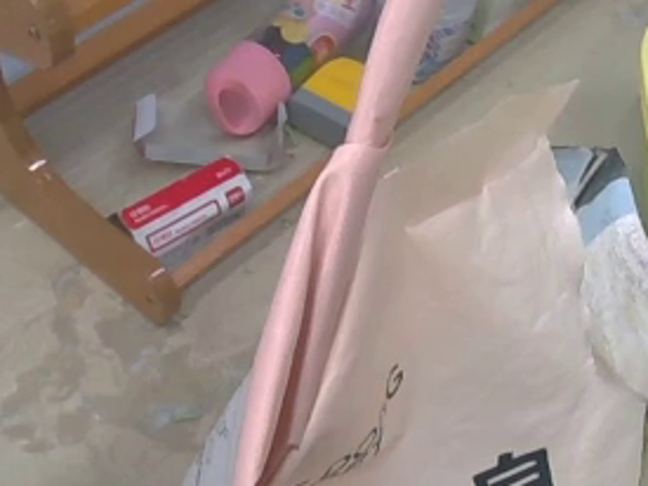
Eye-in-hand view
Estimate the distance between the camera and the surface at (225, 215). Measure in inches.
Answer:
18.9 inches or so.
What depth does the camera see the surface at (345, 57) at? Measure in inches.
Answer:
It's roughly 22.4 inches from the lens.
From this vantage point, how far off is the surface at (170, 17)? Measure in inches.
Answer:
Looks like 23.7 inches.
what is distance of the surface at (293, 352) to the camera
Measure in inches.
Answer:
Estimated at 4.9 inches.
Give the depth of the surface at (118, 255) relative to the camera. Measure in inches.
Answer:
The depth is 17.7 inches.
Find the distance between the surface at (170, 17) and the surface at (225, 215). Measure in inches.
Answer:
7.2 inches
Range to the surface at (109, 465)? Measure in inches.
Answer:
I'd say 16.2 inches.
